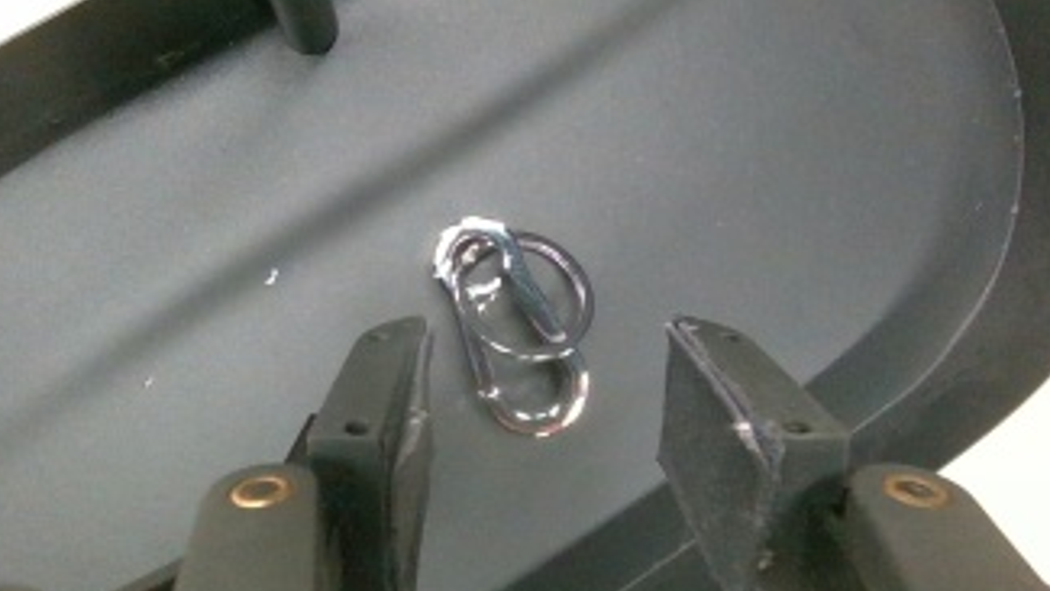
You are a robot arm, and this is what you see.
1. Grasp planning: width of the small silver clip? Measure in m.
0.029
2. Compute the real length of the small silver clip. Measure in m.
0.049
